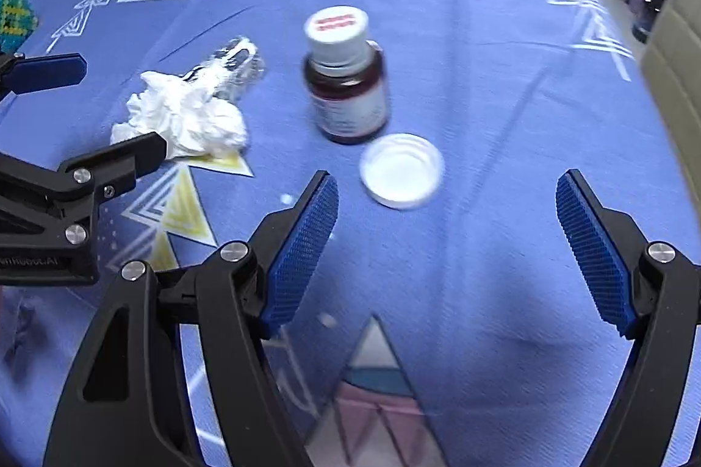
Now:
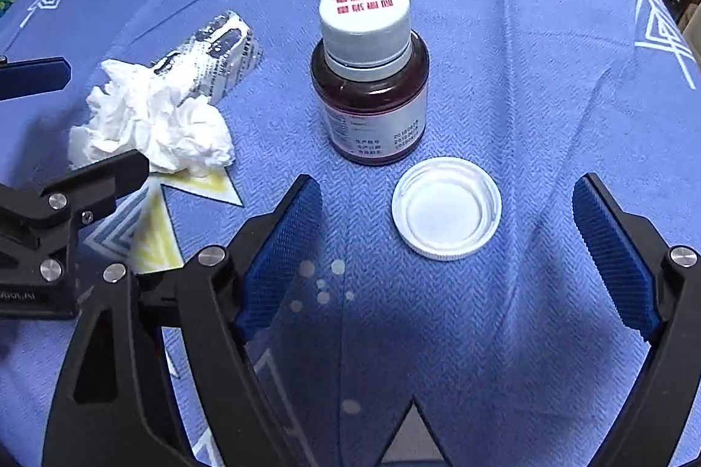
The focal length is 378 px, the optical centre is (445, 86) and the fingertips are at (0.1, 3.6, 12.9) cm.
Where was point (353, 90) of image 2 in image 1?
[331, 83]
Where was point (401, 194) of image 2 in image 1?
[367, 161]
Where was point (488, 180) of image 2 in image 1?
[436, 151]
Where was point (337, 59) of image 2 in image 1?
[319, 62]
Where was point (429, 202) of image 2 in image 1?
[389, 166]
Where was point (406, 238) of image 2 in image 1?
[371, 192]
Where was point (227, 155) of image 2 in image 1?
[242, 138]
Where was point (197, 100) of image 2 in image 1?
[219, 100]
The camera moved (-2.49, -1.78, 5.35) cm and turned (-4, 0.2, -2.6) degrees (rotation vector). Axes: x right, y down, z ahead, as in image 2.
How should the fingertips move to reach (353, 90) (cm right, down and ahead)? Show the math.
Same point in image 1: (331, 83)
Lens distortion: small
With the camera's turn undone = (331, 83) rotated by (4, -0.2, 2.6) degrees = (330, 51)
Shift in y = 51 − 90 = -39 px
Pixels from centre = 51 − 86 = -35 px
Depth = (focal length × move down − pixels from centre × move ahead) ÷ shift = (378 × (-1.78) − (-35) × 5.35) ÷ (-39) = (-672.84 − (-187.25)) ÷ (-39) = -485.59 ÷ (-39) = 12.5 cm
Right of the camera = (x − centre x) × depth ÷ focal length = (353 − 445) × 12.5 ÷ 378 = -3.0 cm
Down from the camera = (y − centre y) × depth ÷ focal length = (90 − 86) × 12.5 ÷ 378 = 0.1 cm
From the fingertips = (right, down, depth) − fingertips = (-3.0, 0.1, 12.5) − (0.1, 3.6, 12.9) = (-3.1, -3.5, -0.4) cm
Between the fingers? no
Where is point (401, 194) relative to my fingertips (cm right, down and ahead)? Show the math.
Same point in image 1: (367, 161)
Lens distortion: small
With the camera's turn undone = (367, 161) rotated by (4, -0.2, 2.6) degrees = (364, 130)
Shift in y = 130 − 194 = -64 px
Pixels from centre = 130 − 86 = 44 px
Depth = (focal length × move down − pixels from centre × move ahead) ÷ shift = (378 × (-1.78) − 44 × 5.35) ÷ (-64) = (-672.84 − 235.4) ÷ (-64) = -908.24 ÷ (-64) = 14.2 cm
Right of the camera ≈ -1.7 cm
Down from the camera ≈ 4.2 cm
From the fingertips = (right, down, depth) − fingertips = (-1.7, 4.2, 14.2) − (0.1, 3.6, 12.9) = (-1.8, 0.6, 1.3) cm
Between the fingers? maybe
